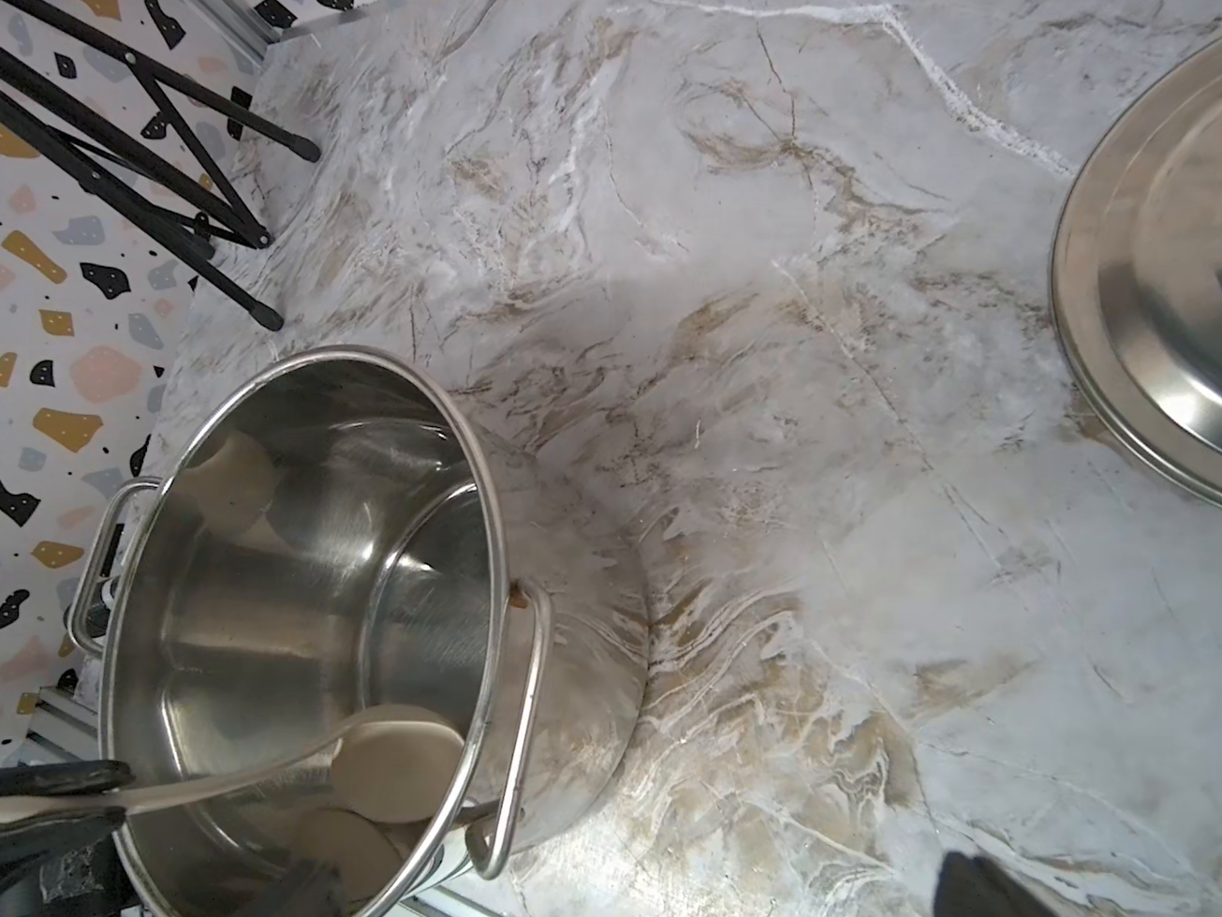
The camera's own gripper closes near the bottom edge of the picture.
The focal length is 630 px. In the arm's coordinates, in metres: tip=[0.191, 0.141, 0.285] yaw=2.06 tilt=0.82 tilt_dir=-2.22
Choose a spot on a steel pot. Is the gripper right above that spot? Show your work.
Steel pot: pixel (228, 598)
Where the gripper would land: (865, 765)
Offset right in the picture ≈ -0.375 m
Offset up in the picture ≈ 0.090 m
Picture right, in the arm's axes = (cos(yaw), sin(yaw)) = (cos(2.06), sin(2.06)) = (-0.470, 0.883)
Picture up, in the arm's axes = (-sin(yaw), cos(yaw)) = (-0.883, -0.470)
Move = offset right * picture right + offset up * picture up = -0.375 * (-0.470, 0.883) + 0.090 * (-0.883, -0.470) = (0.097, -0.373) m
Target = tip + move = (0.191, 0.141) + (0.097, -0.373) = (0.288, -0.232) m
Distance to move = sqrt(0.097^2 + (-0.373)^2) = 0.385 m
Lined up (within 0.02 m)? 0.385 >= 0.02, so no
